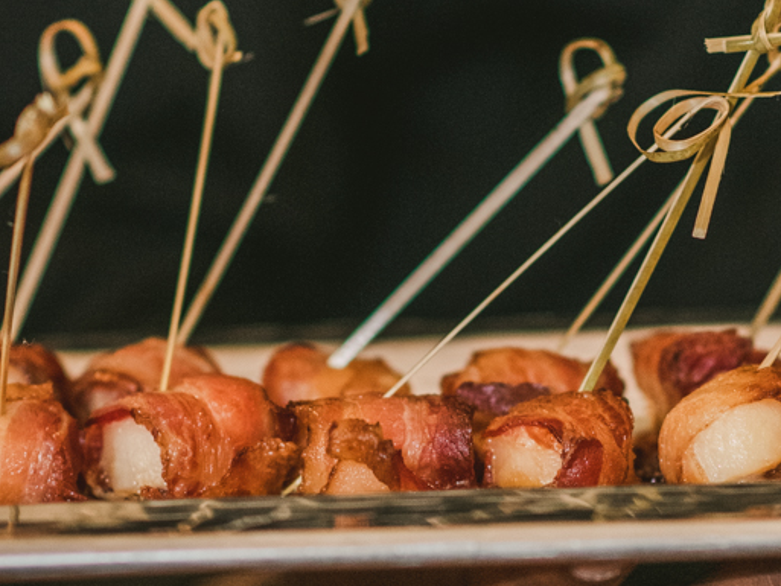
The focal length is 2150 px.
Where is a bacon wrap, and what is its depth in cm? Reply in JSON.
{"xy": [191, 442], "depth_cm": 35.6}
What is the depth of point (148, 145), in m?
0.537
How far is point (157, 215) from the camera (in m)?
0.522
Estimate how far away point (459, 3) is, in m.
0.568
